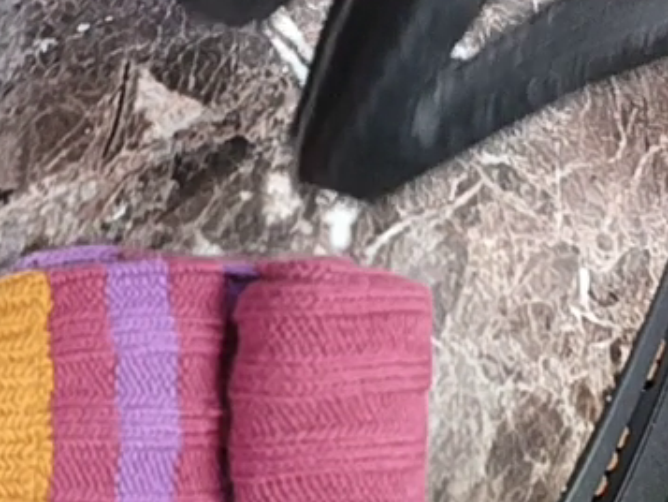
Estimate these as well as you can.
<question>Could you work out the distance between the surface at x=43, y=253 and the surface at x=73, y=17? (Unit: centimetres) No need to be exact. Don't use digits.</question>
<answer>Five centimetres</answer>
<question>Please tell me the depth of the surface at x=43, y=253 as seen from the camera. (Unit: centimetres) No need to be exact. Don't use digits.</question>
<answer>Nine centimetres</answer>
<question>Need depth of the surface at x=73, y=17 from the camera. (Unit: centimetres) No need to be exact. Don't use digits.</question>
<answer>Twelve centimetres</answer>
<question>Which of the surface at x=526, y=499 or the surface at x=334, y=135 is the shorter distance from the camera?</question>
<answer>The surface at x=334, y=135</answer>
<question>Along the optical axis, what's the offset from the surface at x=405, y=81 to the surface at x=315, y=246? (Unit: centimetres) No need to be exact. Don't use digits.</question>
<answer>Six centimetres</answer>
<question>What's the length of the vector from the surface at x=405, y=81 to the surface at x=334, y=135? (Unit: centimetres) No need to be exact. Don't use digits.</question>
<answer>One centimetre</answer>
